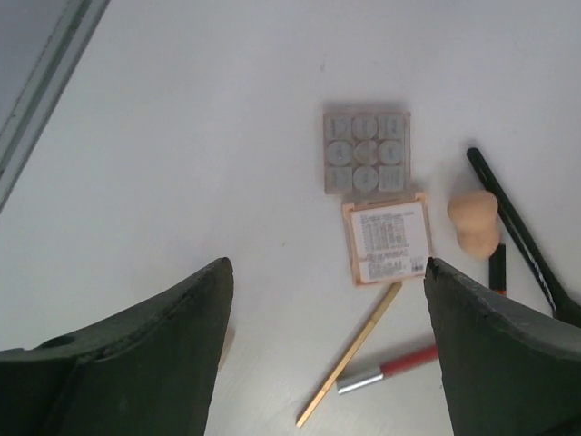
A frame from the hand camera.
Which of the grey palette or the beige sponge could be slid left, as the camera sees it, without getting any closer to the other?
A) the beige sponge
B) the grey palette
B) the grey palette
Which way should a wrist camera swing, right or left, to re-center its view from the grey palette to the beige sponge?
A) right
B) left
A) right
